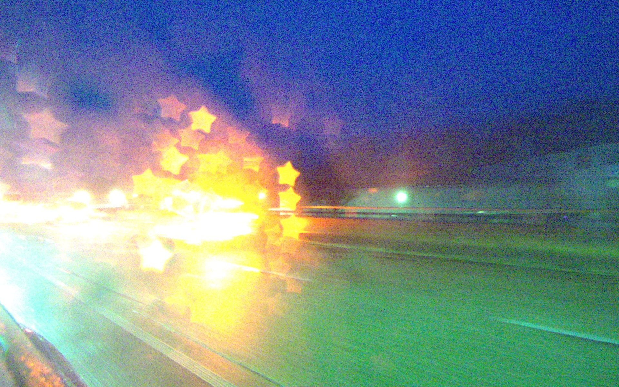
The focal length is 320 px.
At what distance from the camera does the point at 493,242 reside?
6.94 m

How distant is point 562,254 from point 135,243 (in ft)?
39.9

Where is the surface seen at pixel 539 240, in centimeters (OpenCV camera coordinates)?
(468, 94, 642)

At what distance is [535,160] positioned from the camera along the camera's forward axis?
6684 cm

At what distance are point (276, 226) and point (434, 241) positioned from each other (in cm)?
541

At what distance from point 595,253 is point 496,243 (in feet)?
5.19

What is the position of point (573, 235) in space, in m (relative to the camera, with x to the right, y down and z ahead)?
(5.07, 0.79, 6.07)

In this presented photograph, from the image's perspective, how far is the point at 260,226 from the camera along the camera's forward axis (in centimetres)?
950

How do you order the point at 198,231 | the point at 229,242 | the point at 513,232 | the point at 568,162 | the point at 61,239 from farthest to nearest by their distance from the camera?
1. the point at 568,162
2. the point at 61,239
3. the point at 198,231
4. the point at 229,242
5. the point at 513,232

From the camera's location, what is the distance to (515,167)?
7653cm

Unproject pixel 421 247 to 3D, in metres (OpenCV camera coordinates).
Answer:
(2.85, 1.31, 7.82)

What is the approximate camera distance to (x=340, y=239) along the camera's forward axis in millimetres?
9402

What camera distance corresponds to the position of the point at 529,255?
6.47 metres

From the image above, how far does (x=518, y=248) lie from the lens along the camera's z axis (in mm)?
6637

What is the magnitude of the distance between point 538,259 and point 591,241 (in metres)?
0.89

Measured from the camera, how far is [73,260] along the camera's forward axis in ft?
26.5

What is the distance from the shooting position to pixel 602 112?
10665mm

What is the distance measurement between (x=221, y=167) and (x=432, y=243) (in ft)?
212

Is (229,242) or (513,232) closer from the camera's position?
(513,232)

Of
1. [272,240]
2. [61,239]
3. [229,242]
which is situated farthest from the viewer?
[61,239]

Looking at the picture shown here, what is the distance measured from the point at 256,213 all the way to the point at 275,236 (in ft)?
5.93

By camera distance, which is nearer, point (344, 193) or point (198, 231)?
point (198, 231)

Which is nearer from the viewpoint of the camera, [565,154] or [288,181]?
[288,181]
